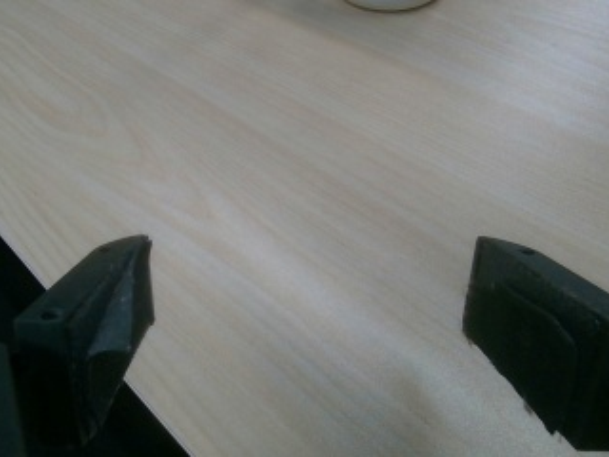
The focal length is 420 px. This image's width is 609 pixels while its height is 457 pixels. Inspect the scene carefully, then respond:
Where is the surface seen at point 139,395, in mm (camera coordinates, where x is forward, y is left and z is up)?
(128, 53, -53)

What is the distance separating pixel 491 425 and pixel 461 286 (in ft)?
0.14

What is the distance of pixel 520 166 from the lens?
17.1cm

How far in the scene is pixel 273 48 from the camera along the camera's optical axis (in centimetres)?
21.8

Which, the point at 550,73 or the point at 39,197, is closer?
the point at 39,197

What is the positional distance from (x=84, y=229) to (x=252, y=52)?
12.5cm

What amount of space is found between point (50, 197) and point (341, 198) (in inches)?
4.95

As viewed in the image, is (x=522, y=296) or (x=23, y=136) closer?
(x=522, y=296)

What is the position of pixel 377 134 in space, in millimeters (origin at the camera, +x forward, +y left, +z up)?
(183, -31, 41)

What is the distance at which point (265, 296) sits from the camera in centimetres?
14.5

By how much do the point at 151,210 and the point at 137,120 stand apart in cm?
5.6

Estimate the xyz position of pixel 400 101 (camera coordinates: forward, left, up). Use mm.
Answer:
(193, -43, 58)

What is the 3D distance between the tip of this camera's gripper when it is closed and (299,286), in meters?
0.04

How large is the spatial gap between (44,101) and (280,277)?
0.16m

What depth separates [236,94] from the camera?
20.1 cm

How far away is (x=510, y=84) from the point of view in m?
0.20

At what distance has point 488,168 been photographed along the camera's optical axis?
17.1 centimetres

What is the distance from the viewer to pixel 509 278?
0.284ft

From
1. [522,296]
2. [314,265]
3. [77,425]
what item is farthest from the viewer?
[314,265]

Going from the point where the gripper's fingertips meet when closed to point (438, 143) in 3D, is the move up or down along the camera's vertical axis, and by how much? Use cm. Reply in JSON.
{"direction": "up", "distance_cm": 4.2}

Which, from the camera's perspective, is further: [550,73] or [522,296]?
[550,73]

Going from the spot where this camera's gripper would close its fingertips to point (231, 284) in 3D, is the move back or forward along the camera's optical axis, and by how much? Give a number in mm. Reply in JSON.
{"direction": "forward", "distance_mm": 35}

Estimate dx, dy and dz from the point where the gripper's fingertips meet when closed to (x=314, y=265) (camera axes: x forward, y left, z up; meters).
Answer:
(0.038, -0.004, -0.007)

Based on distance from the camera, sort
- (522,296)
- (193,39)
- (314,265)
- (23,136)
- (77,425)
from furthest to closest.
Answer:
(193,39), (23,136), (314,265), (522,296), (77,425)

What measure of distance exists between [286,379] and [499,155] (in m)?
0.12

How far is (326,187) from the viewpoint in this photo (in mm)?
169

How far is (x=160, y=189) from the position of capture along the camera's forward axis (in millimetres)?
172
